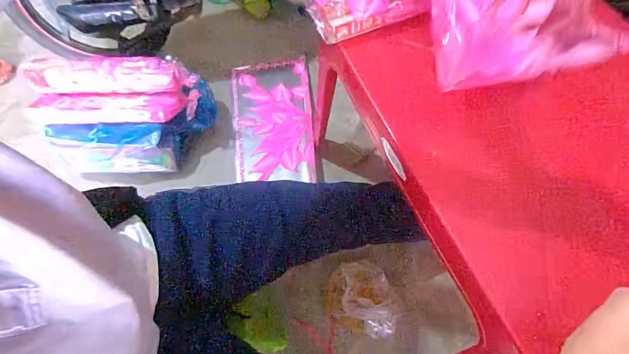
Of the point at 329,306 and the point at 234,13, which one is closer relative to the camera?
the point at 329,306

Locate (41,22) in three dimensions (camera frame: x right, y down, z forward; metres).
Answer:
(-0.855, -0.483, 1.106)

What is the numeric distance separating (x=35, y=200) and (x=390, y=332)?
28.37 inches

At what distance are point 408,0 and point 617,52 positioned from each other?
31.9 cm

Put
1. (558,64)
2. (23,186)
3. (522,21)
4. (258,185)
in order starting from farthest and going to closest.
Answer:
1. (258,185)
2. (558,64)
3. (522,21)
4. (23,186)

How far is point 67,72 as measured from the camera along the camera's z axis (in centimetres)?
90.1

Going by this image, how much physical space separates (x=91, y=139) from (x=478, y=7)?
985 mm

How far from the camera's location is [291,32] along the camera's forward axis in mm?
1358

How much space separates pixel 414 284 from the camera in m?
0.831

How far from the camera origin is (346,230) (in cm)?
69.9

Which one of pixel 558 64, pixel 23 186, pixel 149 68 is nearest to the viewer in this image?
pixel 23 186

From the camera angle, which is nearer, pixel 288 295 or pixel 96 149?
pixel 288 295

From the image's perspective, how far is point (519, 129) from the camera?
62.6 centimetres

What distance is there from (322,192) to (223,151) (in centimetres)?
54.1

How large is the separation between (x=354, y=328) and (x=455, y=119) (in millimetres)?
502

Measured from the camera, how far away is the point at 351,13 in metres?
0.552

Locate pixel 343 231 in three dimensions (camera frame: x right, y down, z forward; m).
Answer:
(0.058, 0.108, 0.698)

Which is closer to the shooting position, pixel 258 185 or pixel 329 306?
pixel 258 185

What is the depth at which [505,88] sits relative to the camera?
1.984 ft

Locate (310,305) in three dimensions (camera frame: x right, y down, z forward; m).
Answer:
(-0.008, 0.291, 0.800)

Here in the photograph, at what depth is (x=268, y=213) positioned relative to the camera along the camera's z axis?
681 millimetres

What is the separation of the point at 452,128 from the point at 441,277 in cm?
37.0

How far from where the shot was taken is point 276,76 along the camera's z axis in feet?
3.911
